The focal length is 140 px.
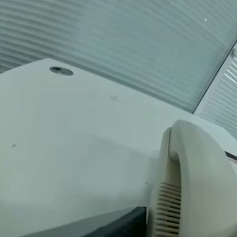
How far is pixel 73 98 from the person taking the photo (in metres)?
0.31

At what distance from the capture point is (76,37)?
1.562 feet

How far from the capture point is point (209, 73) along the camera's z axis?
0.48m

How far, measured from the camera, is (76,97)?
31.4 cm

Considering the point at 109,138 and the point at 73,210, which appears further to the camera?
the point at 109,138

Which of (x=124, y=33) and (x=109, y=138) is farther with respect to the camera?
(x=124, y=33)

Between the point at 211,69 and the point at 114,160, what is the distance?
51.8 cm

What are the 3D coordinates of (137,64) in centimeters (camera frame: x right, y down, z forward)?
(5.5, -18.7, 50.2)

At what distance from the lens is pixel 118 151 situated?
211mm

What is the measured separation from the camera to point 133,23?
44.2cm

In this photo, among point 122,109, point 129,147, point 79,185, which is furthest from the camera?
point 122,109

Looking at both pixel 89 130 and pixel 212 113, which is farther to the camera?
pixel 212 113

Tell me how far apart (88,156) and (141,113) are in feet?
0.64

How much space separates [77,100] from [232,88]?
0.60 m

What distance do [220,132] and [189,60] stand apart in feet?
1.05

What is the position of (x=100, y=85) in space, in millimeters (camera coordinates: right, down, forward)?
(-51, -89, 422)

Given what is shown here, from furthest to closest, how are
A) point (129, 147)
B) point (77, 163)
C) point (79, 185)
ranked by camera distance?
point (129, 147) > point (77, 163) > point (79, 185)

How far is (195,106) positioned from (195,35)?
0.29m

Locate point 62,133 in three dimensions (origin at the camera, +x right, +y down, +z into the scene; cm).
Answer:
(-7.6, 1.9, 21.1)

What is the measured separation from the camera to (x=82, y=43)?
19.10 inches

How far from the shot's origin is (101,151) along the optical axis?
20.2cm

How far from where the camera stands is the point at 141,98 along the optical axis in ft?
1.45

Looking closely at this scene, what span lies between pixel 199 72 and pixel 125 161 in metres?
0.48
